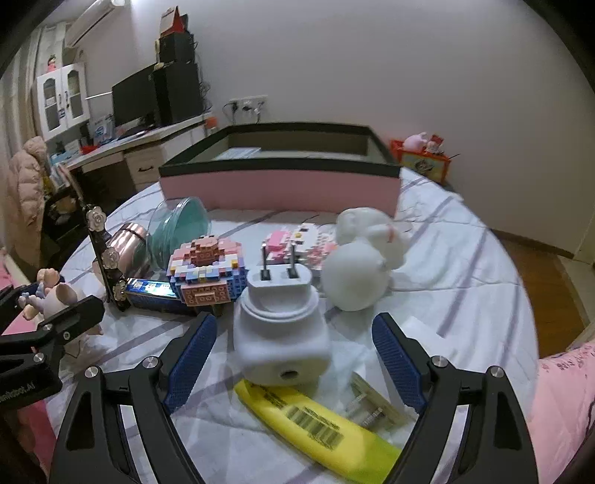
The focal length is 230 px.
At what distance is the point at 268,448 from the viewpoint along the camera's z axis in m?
0.081

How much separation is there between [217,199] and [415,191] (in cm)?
25.3

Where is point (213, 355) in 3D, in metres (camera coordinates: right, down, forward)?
(-0.047, 0.059, 0.122)

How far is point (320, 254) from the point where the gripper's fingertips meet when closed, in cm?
5.2

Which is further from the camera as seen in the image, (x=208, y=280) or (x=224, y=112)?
(x=224, y=112)

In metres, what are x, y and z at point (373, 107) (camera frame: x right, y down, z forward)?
(0.450, -0.817, 1.023)

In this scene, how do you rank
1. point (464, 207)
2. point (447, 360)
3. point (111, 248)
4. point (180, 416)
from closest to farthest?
point (447, 360), point (180, 416), point (111, 248), point (464, 207)

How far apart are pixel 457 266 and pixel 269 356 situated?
0.571 ft

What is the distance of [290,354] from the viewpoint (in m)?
0.091

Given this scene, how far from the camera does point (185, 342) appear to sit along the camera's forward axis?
0.267 ft

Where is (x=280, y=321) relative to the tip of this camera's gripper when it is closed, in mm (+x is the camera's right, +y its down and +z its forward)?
(-6, -10, -38)

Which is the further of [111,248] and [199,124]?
[199,124]

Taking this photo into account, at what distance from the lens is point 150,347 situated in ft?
0.398

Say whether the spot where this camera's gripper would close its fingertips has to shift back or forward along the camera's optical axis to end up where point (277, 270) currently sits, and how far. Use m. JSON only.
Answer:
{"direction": "back", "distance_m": 0.024}

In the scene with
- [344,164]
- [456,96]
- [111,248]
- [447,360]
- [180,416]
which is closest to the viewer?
[447,360]

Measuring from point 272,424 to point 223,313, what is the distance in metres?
0.081

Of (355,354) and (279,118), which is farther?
(279,118)

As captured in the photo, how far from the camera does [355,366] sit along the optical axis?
114mm

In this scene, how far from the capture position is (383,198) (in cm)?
21.3

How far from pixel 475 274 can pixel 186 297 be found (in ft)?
0.737

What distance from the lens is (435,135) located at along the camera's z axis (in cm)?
100.9

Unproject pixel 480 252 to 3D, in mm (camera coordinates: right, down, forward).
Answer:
(189, -3, 174)

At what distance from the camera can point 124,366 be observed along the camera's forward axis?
10.7cm

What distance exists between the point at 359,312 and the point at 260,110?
4.489ft

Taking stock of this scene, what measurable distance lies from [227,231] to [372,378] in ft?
0.584

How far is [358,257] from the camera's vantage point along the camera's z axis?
12.7 centimetres

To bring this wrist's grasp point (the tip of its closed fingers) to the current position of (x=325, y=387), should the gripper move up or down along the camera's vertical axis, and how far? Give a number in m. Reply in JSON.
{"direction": "down", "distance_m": 0.033}
